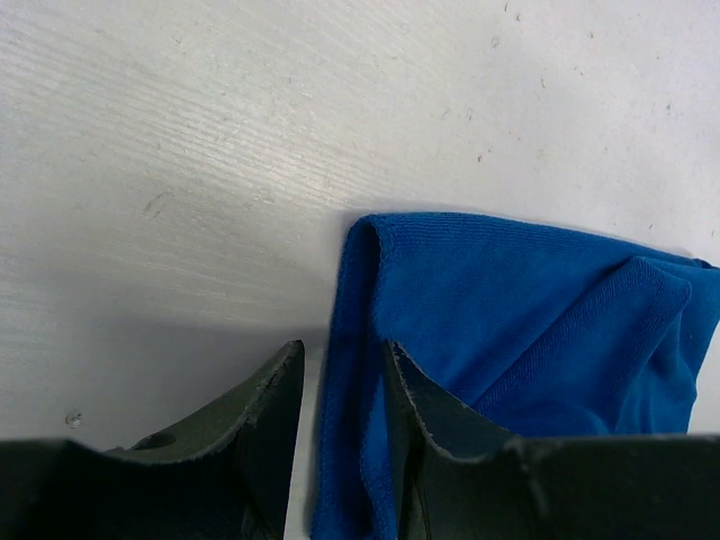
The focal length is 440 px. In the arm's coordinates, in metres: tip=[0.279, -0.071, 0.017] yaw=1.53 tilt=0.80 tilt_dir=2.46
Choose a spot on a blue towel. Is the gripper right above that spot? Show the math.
Blue towel: pixel (564, 332)
Spot straight below the gripper: (333, 339)
Error right in the image ≈ 0.128 m
Error up in the image ≈ -0.020 m
Image right, in the arm's axes = (cos(yaw), sin(yaw)) = (cos(1.53), sin(1.53)) = (0.041, 0.999)
Image up, in the arm's axes = (-sin(yaw), cos(yaw)) = (-0.999, 0.041)
Move = error right × image right + error up × image up = 0.128 × (0.041, 0.999) + (-0.020) × (-0.999, 0.041) = (0.025, 0.127) m
Target = tip + move = (0.279, -0.071) + (0.025, 0.127) = (0.304, 0.056) m
Length of the move = √(0.025² + 0.127²) = 0.129 m
Lined up (within 0.02 m)? 0.129 ≥ 0.02, so no
